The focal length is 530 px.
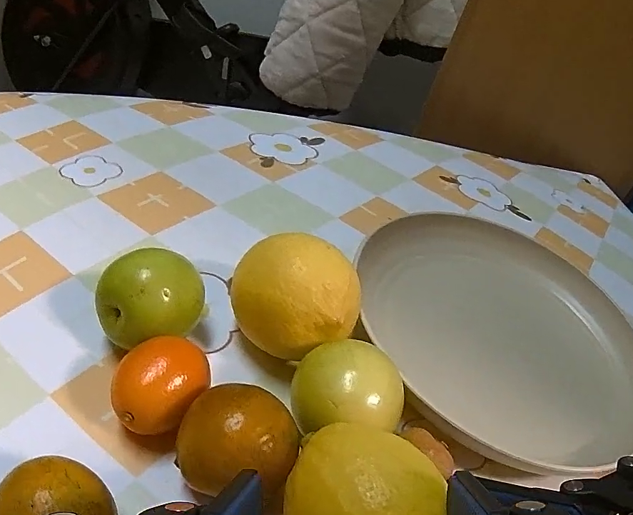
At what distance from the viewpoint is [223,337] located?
251 mm

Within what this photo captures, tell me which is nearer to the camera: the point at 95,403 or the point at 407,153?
the point at 95,403

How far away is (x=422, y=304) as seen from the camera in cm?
29.8

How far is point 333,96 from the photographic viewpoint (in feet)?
2.764

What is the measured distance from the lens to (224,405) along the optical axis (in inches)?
6.93

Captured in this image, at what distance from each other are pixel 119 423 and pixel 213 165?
222mm

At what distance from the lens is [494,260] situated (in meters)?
0.349

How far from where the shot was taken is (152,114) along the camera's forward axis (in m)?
0.425

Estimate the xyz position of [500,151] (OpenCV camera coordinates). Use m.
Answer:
(0.244, -0.150, 0.686)

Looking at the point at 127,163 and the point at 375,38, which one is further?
the point at 375,38

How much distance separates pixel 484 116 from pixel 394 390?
55.8cm

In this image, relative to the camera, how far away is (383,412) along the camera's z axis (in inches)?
7.74

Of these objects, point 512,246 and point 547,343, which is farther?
point 512,246

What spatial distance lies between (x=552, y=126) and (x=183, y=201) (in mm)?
518

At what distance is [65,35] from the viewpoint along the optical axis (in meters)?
1.073

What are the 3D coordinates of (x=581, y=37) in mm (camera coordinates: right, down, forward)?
(316, -288, 568)

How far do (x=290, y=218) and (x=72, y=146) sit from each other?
172 millimetres
